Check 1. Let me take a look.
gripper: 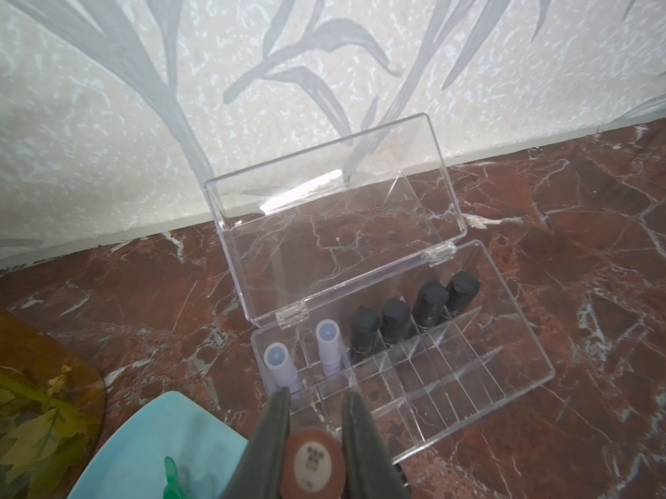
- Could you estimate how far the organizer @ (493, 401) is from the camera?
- In this image, the depth of the organizer @ (493, 401) is roughly 24.2 centimeters.
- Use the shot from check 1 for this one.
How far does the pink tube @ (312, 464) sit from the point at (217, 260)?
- The estimated distance from the pink tube @ (312, 464) to the point at (217, 260) is 30.0 centimeters.
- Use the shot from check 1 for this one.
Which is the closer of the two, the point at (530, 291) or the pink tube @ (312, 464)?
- Of the pink tube @ (312, 464) and the point at (530, 291), the one nearer the lens is the pink tube @ (312, 464).
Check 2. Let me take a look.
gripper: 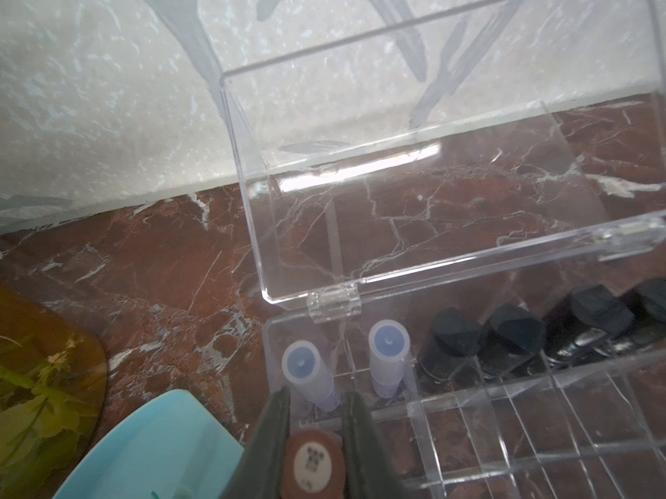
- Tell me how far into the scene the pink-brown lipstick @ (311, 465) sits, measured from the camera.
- In camera coordinates, the pink-brown lipstick @ (311, 465) has a depth of 6.9 centimeters.
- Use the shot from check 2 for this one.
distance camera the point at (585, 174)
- Seen from the camera, the point at (585, 174) lies at a depth of 25.6 centimeters.
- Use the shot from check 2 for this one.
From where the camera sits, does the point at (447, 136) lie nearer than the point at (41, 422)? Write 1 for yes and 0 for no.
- 0
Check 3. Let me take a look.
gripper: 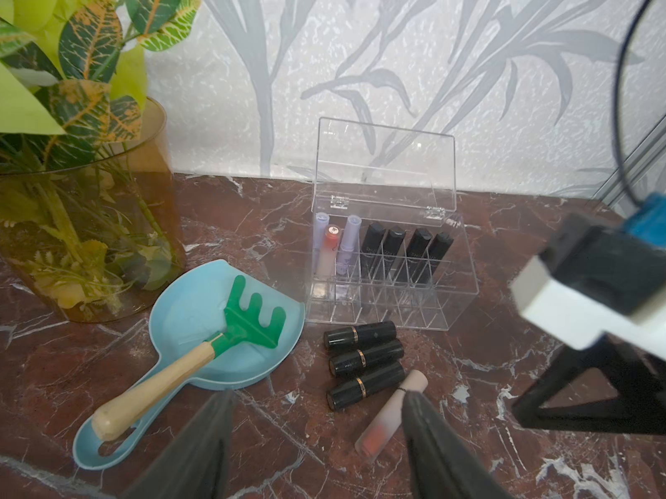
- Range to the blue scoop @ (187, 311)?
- The blue scoop @ (187, 311) has a depth from the camera of 29.4 centimeters.
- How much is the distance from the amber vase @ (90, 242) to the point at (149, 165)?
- The distance of the amber vase @ (90, 242) from the point at (149, 165) is about 8.0 centimeters.
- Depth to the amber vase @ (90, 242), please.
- From the lens, the amber vase @ (90, 242) is about 22.5 centimeters away.
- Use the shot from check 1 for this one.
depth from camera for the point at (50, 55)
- The range from the camera to the point at (50, 55) is 24.3 centimeters.
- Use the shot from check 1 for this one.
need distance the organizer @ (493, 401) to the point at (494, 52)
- The segment joining the organizer @ (493, 401) and the point at (494, 52) has a length of 38.0 centimeters.
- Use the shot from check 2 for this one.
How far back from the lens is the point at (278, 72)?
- The point at (278, 72) appears at a camera distance of 27.5 centimeters.
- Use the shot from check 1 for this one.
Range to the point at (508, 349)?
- The z-distance from the camera to the point at (508, 349) is 26.8 centimeters.
